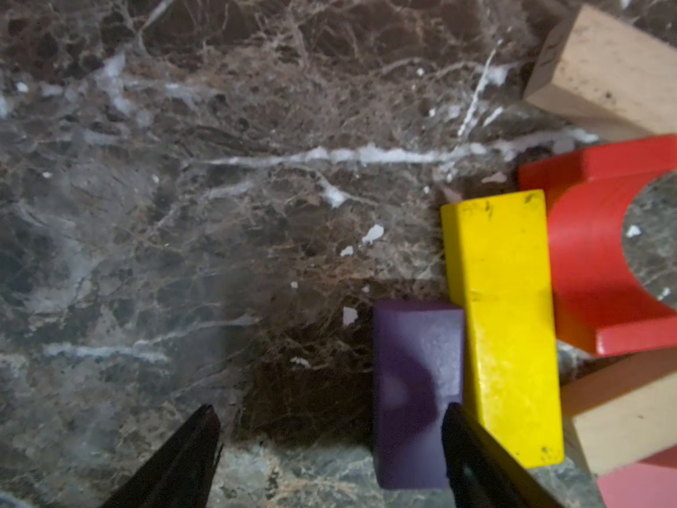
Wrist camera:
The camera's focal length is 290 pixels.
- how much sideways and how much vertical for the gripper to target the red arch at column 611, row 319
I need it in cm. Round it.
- Right by 8 centimetres, then up by 3 centimetres
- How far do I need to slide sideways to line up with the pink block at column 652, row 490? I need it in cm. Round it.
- Right by 13 centimetres
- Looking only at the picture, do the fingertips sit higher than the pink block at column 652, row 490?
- Yes
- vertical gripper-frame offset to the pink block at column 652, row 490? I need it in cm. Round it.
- Down by 4 centimetres
